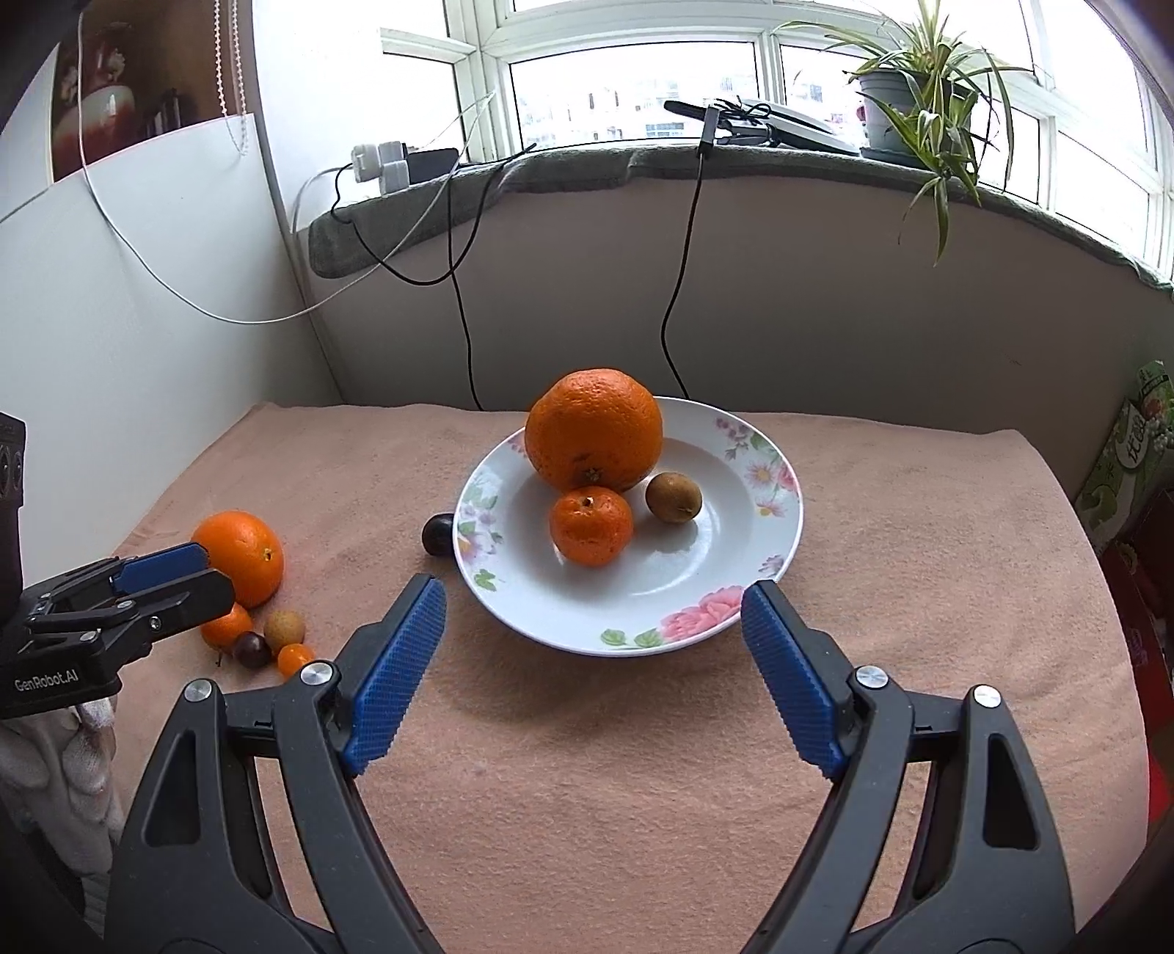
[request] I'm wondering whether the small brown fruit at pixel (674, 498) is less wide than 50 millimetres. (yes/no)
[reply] yes
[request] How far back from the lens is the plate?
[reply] 209 millimetres
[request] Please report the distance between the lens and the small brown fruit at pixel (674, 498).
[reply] 228 millimetres
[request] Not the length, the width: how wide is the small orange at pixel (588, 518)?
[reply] 40 millimetres
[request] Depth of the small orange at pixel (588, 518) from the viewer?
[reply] 211 millimetres
